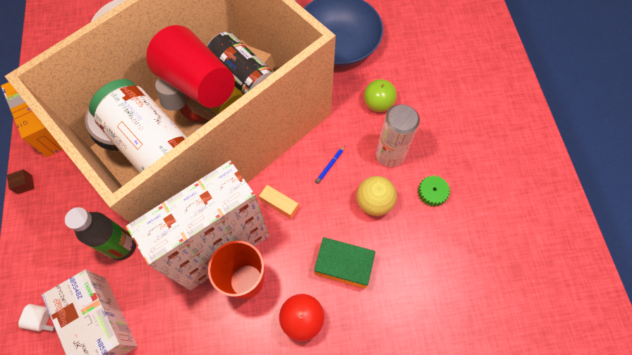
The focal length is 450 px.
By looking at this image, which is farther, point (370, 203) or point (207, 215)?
point (370, 203)

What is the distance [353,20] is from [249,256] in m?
0.528

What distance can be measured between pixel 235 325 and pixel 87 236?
0.255m

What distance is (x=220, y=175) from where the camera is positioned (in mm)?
586

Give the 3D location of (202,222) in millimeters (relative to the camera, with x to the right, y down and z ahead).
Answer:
(-141, 56, 562)

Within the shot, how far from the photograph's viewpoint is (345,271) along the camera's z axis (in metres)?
0.705

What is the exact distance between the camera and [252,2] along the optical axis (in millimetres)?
757

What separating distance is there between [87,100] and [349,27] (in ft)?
1.677

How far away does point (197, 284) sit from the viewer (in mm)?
720

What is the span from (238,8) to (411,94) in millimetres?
358

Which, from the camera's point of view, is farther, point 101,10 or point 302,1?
point 302,1

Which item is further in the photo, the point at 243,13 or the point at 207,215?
the point at 243,13

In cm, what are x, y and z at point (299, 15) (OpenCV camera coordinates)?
(-2.4, -23.7, 66.5)

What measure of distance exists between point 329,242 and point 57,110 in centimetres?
47.5

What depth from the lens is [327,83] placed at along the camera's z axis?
2.439ft

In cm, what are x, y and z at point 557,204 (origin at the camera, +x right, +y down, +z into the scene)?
(41.7, 4.7, 78.2)

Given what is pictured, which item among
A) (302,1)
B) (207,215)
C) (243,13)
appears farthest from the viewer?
(302,1)

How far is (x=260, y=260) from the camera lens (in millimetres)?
645

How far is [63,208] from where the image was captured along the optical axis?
780 millimetres

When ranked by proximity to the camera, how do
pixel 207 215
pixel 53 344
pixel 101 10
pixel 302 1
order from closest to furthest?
pixel 207 215, pixel 53 344, pixel 101 10, pixel 302 1

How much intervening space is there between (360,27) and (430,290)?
0.531m

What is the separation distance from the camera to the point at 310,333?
65.3 centimetres

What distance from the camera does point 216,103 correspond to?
646 millimetres
